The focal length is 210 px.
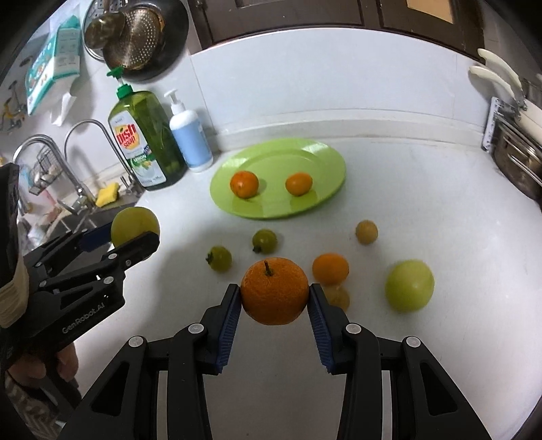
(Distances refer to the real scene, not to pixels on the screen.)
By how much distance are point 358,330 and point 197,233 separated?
264mm

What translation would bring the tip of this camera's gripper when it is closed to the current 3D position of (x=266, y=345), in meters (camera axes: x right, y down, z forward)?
(-0.008, 0.068, 0.045)

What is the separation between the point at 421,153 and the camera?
1.073 feet

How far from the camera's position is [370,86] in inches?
12.38

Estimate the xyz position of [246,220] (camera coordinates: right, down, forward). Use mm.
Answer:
(-38, -17, 287)

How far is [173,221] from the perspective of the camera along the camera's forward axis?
0.323m

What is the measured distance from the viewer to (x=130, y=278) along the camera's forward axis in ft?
0.846

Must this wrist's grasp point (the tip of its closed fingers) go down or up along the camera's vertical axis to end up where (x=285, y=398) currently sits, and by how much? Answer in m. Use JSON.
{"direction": "down", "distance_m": 0.106}

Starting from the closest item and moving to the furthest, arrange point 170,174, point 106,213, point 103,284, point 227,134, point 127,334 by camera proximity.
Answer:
1. point 103,284
2. point 127,334
3. point 170,174
4. point 227,134
5. point 106,213

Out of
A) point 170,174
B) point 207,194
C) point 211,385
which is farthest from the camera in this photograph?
point 170,174

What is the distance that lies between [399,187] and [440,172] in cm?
12.1

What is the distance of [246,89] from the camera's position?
13.85 inches

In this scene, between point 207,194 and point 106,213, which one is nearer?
point 207,194

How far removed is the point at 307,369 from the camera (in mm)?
152

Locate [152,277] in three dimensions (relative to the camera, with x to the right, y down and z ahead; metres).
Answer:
(-0.168, 0.062, 0.252)

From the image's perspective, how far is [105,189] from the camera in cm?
48.0

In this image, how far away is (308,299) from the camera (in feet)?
0.363

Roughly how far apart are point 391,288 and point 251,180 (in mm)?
224

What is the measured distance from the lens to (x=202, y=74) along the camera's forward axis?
12.63 inches

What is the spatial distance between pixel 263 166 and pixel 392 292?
298mm

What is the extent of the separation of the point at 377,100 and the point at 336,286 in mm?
400

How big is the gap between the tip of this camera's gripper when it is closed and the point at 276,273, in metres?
0.026

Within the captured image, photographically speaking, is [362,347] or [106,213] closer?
[362,347]

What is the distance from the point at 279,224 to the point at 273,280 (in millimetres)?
169

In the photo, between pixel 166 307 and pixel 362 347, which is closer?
pixel 362 347

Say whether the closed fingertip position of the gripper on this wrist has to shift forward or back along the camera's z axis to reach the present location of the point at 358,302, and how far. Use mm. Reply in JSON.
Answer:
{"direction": "forward", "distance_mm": 54}

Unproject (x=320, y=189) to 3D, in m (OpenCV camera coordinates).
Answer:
(0.064, -0.060, 0.278)
